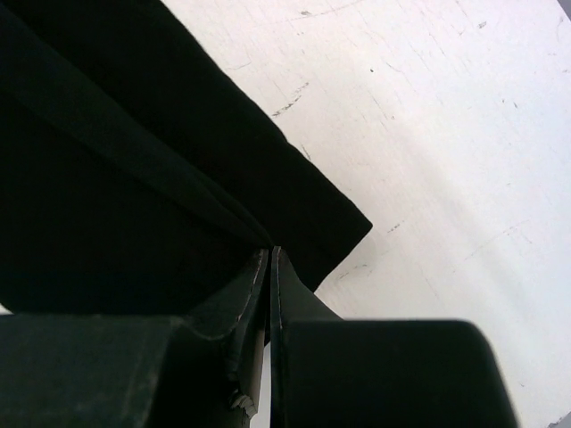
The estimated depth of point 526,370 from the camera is 23.4 cm.
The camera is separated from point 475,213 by 23.9 cm.
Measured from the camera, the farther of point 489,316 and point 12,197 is point 489,316.
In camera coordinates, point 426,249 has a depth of 23.2 cm.
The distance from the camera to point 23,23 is 19.8 cm.
